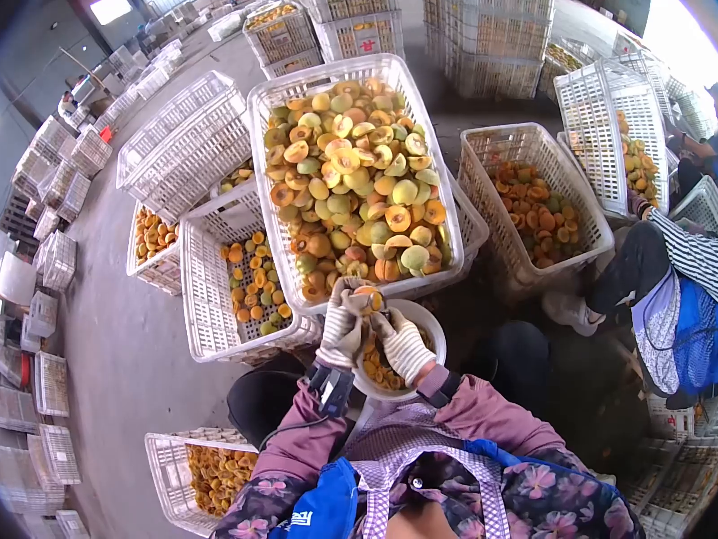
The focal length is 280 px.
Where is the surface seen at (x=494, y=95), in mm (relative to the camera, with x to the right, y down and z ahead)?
(759, -978, 1178)

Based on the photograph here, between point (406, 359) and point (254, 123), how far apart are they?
1.767 ft

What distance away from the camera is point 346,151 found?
461 mm

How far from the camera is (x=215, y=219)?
0.903m

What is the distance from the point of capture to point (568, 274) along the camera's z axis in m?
0.700

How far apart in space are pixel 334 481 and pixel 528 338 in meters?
0.415

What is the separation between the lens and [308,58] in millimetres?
1265

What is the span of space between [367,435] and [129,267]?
112.3 cm

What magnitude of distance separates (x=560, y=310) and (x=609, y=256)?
0.865ft

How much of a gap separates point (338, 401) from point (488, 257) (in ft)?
2.469

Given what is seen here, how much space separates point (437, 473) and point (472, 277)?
0.775 m

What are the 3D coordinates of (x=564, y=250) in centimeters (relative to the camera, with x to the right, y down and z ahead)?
(67.7, -6.6, 71.8)

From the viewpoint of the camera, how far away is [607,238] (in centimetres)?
54.5

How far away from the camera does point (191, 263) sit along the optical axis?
2.629 feet

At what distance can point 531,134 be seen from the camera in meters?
0.772

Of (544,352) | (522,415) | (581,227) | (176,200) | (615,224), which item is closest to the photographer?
(522,415)

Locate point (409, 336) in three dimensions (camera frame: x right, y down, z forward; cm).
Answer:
(7.6, 10.0, 39.8)

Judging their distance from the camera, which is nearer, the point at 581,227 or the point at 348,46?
the point at 581,227

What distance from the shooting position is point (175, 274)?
0.995m

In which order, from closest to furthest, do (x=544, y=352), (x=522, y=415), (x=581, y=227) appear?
(x=522, y=415) → (x=544, y=352) → (x=581, y=227)

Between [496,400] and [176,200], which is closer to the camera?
[496,400]

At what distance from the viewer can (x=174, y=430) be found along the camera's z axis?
86.3 centimetres
